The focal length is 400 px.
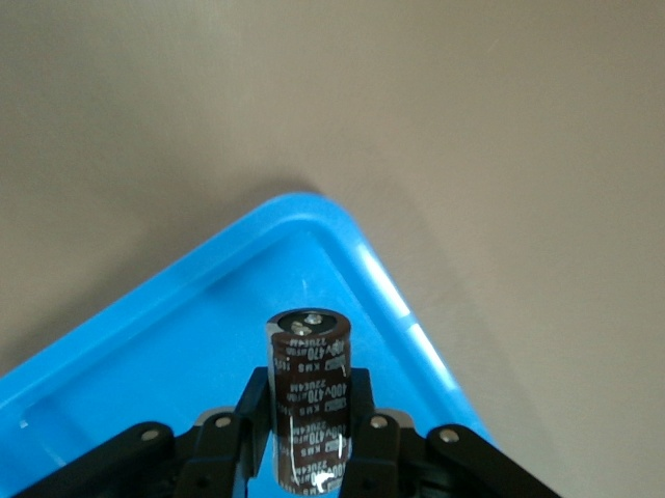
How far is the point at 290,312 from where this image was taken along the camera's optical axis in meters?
0.15

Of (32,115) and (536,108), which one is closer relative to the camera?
(32,115)

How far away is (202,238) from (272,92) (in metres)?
0.09

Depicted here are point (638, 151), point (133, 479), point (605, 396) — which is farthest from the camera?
point (605, 396)

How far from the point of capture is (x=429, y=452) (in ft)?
0.35

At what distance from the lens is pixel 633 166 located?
0.27m

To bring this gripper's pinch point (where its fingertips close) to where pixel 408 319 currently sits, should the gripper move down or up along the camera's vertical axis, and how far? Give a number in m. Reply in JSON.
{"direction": "up", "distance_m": 0.025}

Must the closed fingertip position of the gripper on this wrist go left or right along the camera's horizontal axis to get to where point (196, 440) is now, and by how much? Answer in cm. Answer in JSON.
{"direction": "left", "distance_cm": 2.9}

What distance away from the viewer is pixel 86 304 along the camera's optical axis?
0.24m

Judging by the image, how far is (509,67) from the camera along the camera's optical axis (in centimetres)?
24.5

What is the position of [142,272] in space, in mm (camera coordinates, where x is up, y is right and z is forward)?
(-11, -115, 238)

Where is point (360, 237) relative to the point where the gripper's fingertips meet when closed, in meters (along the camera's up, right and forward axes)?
(0.071, 0.023, 0.051)

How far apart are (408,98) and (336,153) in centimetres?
5.5

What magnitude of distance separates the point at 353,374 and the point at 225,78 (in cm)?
17.5

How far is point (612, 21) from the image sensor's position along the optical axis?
0.25 meters

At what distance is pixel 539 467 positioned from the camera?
12.01 inches

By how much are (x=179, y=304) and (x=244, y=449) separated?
0.14 metres

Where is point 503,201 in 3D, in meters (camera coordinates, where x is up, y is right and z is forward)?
(0.034, 0.109, 0.261)

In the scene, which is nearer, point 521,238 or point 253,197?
point 253,197

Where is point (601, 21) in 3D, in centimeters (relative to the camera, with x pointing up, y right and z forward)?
(14.4, 16.4, 24.7)

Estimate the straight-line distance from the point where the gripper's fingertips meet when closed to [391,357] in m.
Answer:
0.11

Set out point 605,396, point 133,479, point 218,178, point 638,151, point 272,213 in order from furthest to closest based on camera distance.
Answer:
point 605,396 → point 638,151 → point 218,178 → point 272,213 → point 133,479

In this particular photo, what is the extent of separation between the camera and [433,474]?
0.343 ft

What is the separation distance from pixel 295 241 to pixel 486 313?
0.460ft

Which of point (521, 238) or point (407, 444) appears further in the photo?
point (521, 238)

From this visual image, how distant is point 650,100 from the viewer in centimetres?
26.2

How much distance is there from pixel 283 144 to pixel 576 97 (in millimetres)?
188
